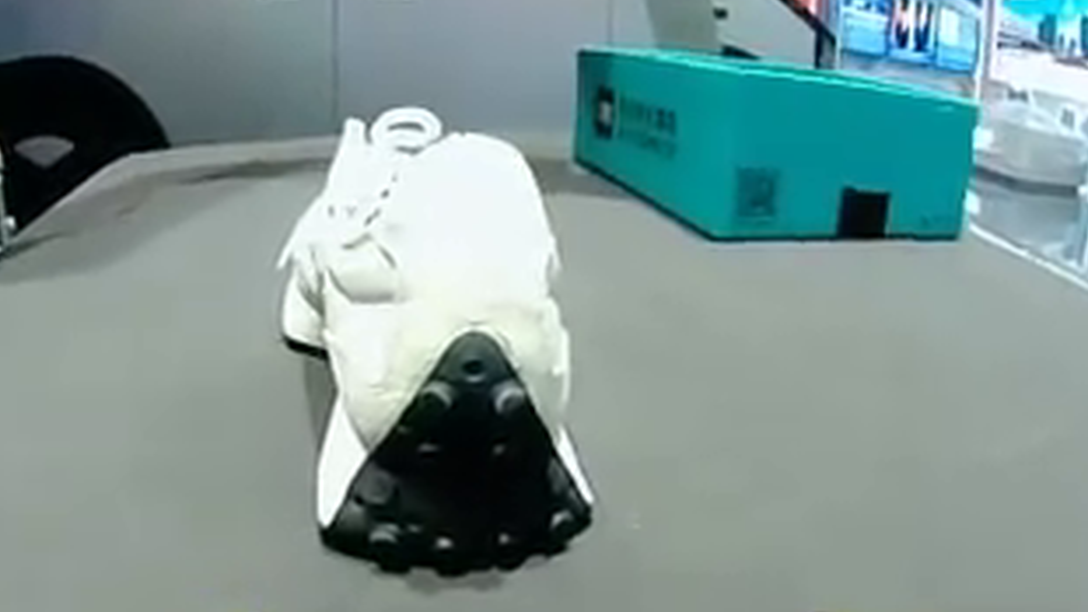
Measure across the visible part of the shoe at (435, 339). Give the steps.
Real size ≈ 7.4 cm
Opposite edges: (327, 355), (563, 322)
Size in the image = sqrt((563 - 327)^2 + (355 - 322)^2) = 238 px
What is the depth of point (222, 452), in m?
0.28
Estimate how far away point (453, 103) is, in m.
2.67
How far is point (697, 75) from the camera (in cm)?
56.8
